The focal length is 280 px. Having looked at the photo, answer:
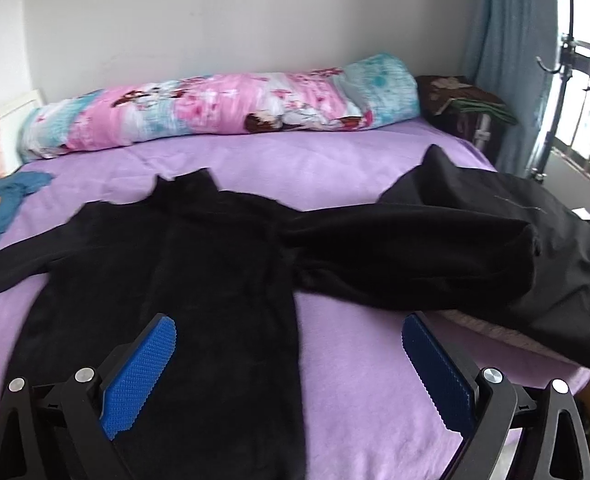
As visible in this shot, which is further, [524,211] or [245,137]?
[245,137]

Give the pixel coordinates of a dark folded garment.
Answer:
[561,262]

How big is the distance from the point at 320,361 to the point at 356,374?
0.175 feet

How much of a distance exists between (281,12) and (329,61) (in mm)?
354

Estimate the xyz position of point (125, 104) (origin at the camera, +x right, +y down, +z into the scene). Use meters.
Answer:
(-0.707, -0.567, 0.941)

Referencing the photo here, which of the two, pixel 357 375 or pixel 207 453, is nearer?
pixel 207 453

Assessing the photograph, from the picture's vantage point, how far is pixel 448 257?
0.370m

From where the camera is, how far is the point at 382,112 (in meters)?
1.039

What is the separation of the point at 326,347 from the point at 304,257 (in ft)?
0.580

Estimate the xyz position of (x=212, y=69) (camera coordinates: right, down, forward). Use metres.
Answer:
(-0.410, -0.851, 1.201)

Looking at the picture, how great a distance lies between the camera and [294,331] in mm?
397

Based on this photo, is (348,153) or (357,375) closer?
(357,375)

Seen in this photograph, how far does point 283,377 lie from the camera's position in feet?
1.133

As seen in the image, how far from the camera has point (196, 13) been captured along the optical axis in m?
0.986

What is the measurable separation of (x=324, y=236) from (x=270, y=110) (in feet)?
2.265

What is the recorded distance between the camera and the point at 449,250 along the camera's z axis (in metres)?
0.373

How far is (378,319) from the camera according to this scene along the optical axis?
16.35 inches

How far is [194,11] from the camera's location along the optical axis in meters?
0.976
